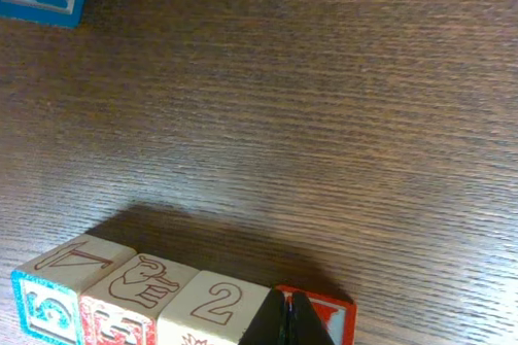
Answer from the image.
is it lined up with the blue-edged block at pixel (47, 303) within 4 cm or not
no

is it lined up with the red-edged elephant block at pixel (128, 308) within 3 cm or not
no

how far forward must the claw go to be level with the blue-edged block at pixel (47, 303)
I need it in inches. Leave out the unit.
0.6

